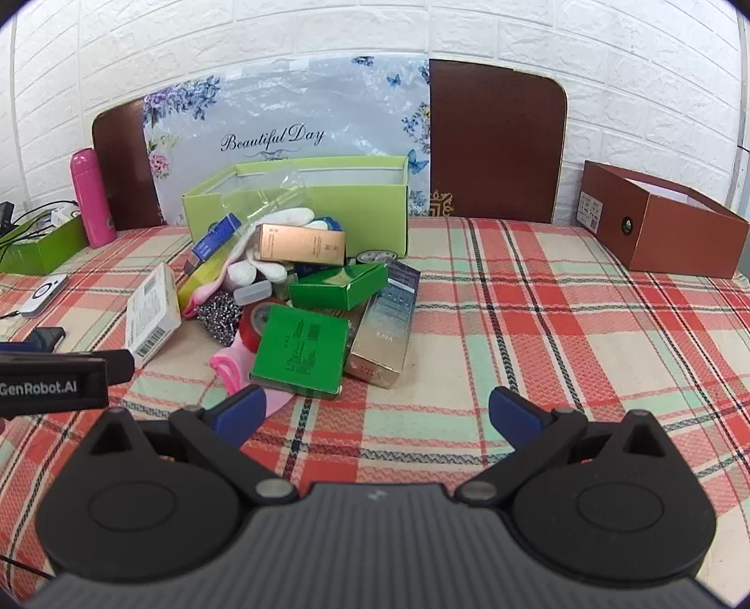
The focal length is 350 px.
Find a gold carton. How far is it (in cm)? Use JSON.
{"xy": [385, 328], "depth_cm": 26.8}
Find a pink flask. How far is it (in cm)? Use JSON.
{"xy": [92, 201], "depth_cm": 47.1}
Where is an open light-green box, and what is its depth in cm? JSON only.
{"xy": [300, 206], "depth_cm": 33.9}
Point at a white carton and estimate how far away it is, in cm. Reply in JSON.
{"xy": [153, 319], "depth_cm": 26.3}
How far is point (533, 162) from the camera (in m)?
0.462
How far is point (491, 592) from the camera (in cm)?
3.3
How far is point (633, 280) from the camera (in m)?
0.358
